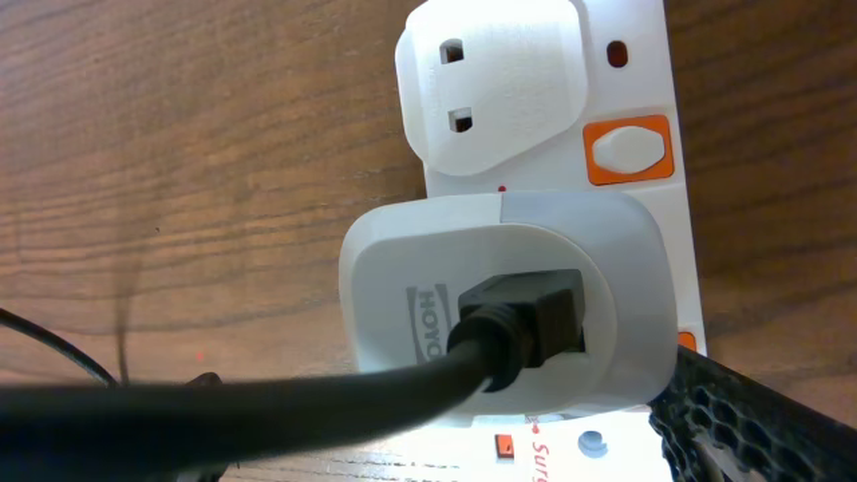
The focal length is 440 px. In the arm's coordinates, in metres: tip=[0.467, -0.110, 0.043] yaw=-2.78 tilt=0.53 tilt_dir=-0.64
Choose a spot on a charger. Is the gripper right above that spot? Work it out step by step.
Charger: at (335, 400)
Where the gripper would land: (472, 345)
Error right in the picture ≈ 0.014 m (as if seen from straight overhead; perspective puts the point's pixel left of the landing spot)
Error up in the picture ≈ 0.023 m (as if seen from straight overhead; perspective puts the point's pixel below the landing spot)
Picture right, in the arm's axes = (cos(yaw), sin(yaw)) = (cos(-2.78), sin(-2.78)) = (-0.935, -0.354)
Picture up, in the arm's axes = (-sin(yaw), cos(yaw)) = (0.354, -0.935)
Move = error right * picture right + error up * picture up = 0.014 * (-0.935, -0.354) + 0.023 * (0.354, -0.935) = (-0.005, -0.026) m
Target = tip + move = (0.467, -0.110) + (-0.005, -0.026) = (0.462, -0.136) m
Distance to move = sqrt((-0.005)^2 + (-0.026)^2) = 0.026 m
Lined up (within 0.02 m)? 0.026 >= 0.02, so no
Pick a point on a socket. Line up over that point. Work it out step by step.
Socket: at (680, 255)
Where the gripper would land: (472, 345)
Error right in the picture ≈ 0.058 m
Error up in the picture ≈ 0.032 m
Picture right, in the arm's axes = (cos(yaw), sin(yaw)) = (cos(-2.78), sin(-2.78)) = (-0.935, -0.354)
Picture up, in the arm's axes = (-sin(yaw), cos(yaw)) = (0.354, -0.935)
Move = error right * picture right + error up * picture up = 0.058 * (-0.935, -0.354) + 0.032 * (0.354, -0.935) = (-0.043, -0.050) m
Target = tip + move = (0.467, -0.110) + (-0.043, -0.050) = (0.424, -0.160) m
Distance to move = sqrt((-0.043)^2 + (-0.050)^2) = 0.066 m
Lined up before moving (within 0.02 m)? 0.066 >= 0.02, so no
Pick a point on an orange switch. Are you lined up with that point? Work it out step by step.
Orange switch: at (630, 151)
Where the gripper would land: (472, 345)
Error right in the picture ≈ 0.045 m
Error up in the picture ≈ 0.056 m
Picture right, in the arm's axes = (cos(yaw), sin(yaw)) = (cos(-2.78), sin(-2.78)) = (-0.935, -0.354)
Picture up, in the arm's axes = (-sin(yaw), cos(yaw)) = (0.354, -0.935)
Move = error right * picture right + error up * picture up = 0.045 * (-0.935, -0.354) + 0.056 * (0.354, -0.935) = (-0.022, -0.068) m
Target = tip + move = (0.467, -0.110) + (-0.022, -0.068) = (0.445, -0.178) m
Distance to move = sqrt((-0.022)^2 + (-0.068)^2) = 0.071 m
Lined up (within 0.02 m)? 0.071 >= 0.02, so no
